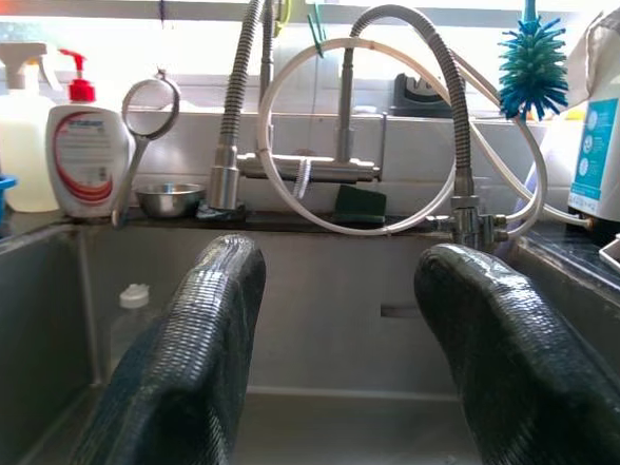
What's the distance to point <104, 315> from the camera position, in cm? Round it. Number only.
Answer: 54
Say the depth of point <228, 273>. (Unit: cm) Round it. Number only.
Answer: 8
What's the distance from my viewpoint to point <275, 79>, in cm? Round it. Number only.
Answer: 48
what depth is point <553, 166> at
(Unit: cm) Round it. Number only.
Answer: 50
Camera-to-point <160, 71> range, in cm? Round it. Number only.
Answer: 53
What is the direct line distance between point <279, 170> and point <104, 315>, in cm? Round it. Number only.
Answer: 29
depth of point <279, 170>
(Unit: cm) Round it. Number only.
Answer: 50
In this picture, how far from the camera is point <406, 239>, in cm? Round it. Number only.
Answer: 50
